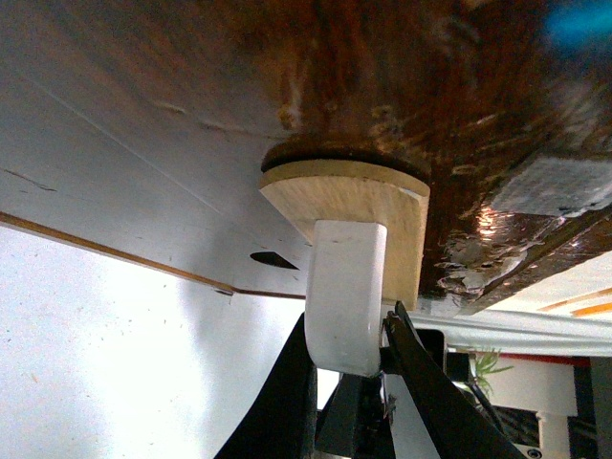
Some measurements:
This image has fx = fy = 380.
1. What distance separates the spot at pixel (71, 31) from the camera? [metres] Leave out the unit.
0.04
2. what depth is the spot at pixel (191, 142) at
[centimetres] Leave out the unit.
6
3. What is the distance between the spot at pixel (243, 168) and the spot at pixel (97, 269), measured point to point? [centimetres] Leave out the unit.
17
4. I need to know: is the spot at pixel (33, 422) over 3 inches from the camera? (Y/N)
Y
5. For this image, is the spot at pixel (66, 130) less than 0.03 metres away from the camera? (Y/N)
N
